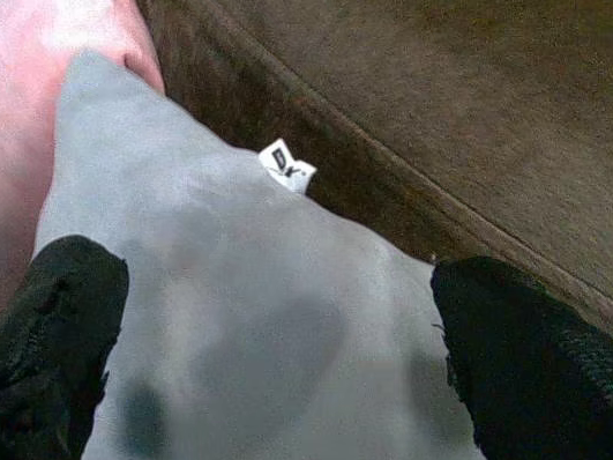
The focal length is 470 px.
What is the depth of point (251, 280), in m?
0.15
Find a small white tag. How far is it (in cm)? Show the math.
Location: (290, 172)
Opposite edges: (266, 149), (307, 184)
Apparent size = √((307 − 266)² + (184 − 149)²) = 54 px
Physical size ≈ 2.2 cm
Distance from the camera = focal length × physical size / apparent size = 470 × 2.2 / 54 = 19.1 cm
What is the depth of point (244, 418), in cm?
12.9
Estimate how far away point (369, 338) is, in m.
0.14
